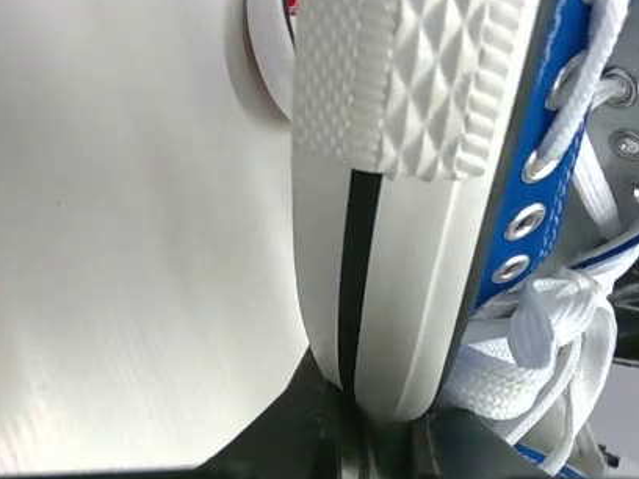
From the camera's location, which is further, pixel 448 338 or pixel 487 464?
pixel 448 338

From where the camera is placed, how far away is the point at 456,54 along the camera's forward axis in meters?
0.074

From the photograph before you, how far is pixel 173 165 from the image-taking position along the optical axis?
34.2 cm

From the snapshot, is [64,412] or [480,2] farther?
[64,412]

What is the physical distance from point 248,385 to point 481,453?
299 mm

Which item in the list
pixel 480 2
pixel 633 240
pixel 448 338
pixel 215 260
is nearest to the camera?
pixel 480 2

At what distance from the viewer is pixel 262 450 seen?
0.084 metres

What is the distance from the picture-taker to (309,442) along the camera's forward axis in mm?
86

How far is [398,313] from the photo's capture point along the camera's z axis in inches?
3.65

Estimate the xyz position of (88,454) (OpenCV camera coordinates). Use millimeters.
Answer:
(-106, 99, 283)

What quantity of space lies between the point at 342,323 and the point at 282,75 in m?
0.299

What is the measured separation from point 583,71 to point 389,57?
0.117 ft

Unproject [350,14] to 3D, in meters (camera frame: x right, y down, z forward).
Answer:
(0.004, -0.027, 0.076)

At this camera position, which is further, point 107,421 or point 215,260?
point 215,260

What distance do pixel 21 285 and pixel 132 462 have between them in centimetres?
10.0

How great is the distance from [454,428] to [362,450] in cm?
2.7

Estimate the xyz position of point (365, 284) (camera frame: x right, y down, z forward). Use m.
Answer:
(0.007, 0.007, 0.091)

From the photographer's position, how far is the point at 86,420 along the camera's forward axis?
11.21 inches

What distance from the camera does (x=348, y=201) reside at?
8.6 centimetres

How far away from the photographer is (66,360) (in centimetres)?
28.1

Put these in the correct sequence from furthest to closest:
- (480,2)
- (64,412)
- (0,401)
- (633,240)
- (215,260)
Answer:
(215,260) > (64,412) > (0,401) > (633,240) > (480,2)

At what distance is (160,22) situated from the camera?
13.64 inches

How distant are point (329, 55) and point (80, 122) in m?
0.250
